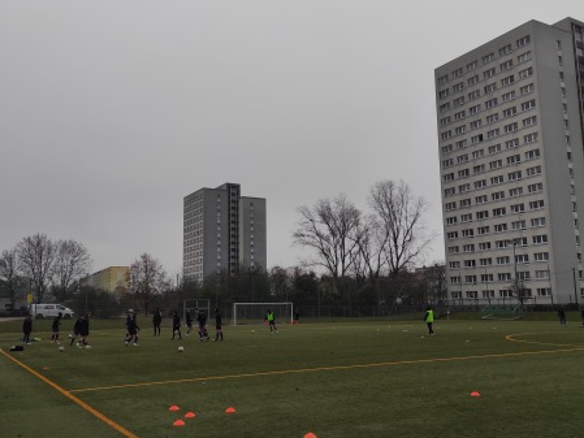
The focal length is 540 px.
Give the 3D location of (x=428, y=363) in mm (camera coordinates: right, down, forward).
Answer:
(4191, 4447, 16797)

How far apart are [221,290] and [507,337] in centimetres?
5326

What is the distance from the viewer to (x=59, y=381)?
46.4ft

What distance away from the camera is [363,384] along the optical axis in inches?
501

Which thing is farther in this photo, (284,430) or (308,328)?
(308,328)

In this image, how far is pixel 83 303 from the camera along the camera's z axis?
54476 mm

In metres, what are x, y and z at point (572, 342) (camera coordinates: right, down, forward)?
(12.51, 5.52, 24.53)

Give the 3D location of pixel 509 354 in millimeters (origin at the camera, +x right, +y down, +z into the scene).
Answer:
(7612, 4756, 19245)

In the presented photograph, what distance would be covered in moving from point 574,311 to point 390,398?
60.5m

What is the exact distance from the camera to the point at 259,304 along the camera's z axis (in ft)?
200

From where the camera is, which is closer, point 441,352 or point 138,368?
point 138,368

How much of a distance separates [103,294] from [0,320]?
13294mm

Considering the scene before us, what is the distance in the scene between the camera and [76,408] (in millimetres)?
10186

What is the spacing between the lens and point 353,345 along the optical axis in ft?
81.8

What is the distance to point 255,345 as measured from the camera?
2648 cm

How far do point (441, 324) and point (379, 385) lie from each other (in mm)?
40011

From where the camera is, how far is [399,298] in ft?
255

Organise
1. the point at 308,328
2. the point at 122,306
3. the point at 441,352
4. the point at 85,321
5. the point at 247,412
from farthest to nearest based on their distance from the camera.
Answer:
the point at 122,306 → the point at 308,328 → the point at 85,321 → the point at 441,352 → the point at 247,412

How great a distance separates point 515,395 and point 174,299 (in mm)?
54858

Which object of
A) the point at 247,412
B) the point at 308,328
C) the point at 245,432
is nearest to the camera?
the point at 245,432

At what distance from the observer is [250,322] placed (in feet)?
193

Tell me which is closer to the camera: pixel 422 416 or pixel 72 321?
pixel 422 416

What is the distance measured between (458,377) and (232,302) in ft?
182
